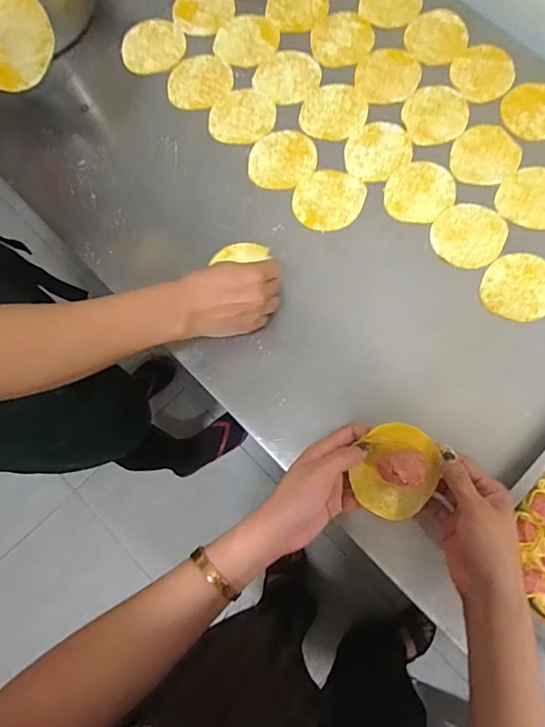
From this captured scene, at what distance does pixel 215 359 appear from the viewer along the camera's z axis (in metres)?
0.560

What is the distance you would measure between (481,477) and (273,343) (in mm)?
269

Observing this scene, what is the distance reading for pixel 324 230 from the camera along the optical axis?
591 millimetres

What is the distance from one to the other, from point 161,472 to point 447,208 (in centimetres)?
100.8

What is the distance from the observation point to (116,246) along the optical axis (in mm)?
609

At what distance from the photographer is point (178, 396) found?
135.3 centimetres

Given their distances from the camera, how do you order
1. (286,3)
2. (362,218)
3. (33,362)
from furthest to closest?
(286,3)
(362,218)
(33,362)

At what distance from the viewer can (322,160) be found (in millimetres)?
616

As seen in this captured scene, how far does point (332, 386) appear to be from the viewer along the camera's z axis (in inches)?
21.69

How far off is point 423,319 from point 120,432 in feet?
1.604

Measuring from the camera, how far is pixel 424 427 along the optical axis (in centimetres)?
53.0

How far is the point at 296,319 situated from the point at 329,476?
0.220 metres

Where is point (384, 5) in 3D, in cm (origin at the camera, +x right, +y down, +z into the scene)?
(15.2, -48.0, 66.6)

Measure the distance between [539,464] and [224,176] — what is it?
1.601 ft

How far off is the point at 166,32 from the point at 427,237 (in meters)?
0.453

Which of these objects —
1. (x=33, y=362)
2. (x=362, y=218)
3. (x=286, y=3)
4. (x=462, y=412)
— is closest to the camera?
(x=33, y=362)

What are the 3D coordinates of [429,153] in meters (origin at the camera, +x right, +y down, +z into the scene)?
(0.195, -0.260, 0.601)

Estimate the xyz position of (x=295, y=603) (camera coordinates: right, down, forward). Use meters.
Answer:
(0.058, 0.589, 1.173)

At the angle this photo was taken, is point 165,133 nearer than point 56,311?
No

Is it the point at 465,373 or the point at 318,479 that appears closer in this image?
the point at 318,479

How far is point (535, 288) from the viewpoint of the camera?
1.764 feet

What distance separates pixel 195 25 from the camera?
68.6 cm

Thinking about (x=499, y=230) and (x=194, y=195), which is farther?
(x=194, y=195)
